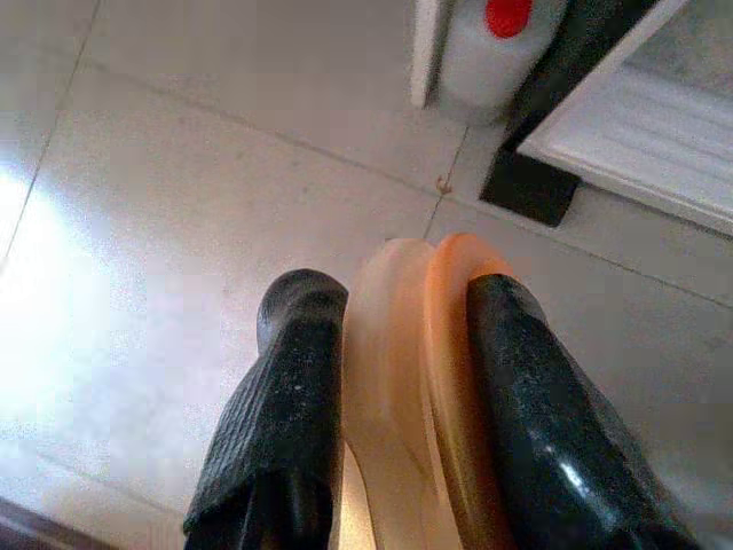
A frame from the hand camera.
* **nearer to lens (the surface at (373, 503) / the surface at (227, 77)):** surface at (373, 503)
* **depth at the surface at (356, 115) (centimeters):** 66.6
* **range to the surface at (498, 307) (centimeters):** 7.8
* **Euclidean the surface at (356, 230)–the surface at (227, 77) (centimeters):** 29.5
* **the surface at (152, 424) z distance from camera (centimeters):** 70.0
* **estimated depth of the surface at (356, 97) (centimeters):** 66.6
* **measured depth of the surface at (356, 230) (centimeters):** 66.6
